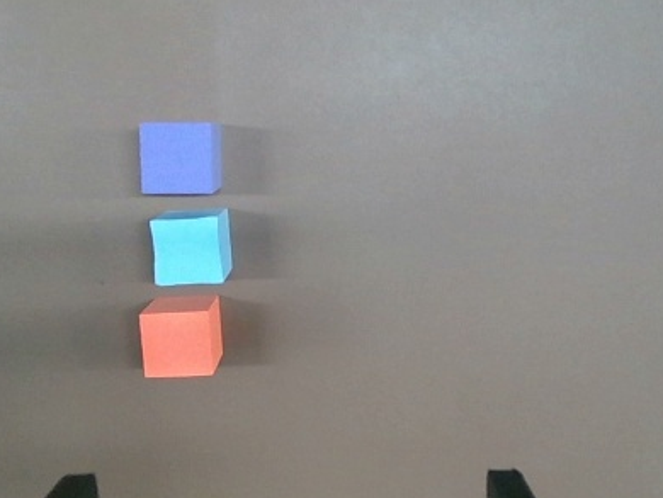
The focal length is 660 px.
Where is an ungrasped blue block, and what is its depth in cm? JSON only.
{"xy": [191, 240], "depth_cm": 57.6}
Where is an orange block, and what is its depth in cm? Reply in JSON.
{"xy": [181, 325], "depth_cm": 58.3}
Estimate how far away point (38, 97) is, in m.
0.60
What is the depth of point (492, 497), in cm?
15.3
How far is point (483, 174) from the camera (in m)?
0.62
